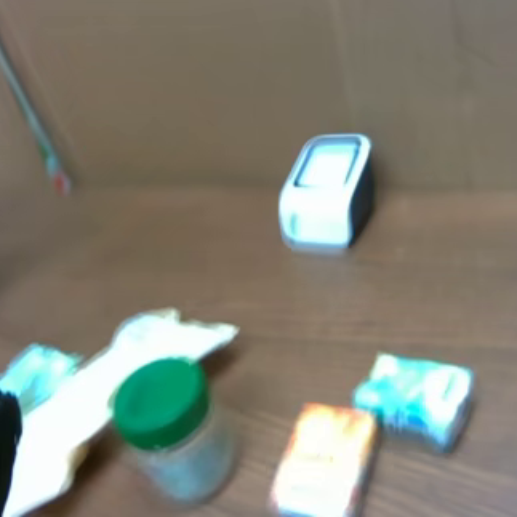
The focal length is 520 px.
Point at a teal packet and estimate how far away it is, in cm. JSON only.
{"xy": [413, 391], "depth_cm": 35.7}
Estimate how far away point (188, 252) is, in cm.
68.8
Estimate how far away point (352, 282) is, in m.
0.542
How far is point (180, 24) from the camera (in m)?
0.725
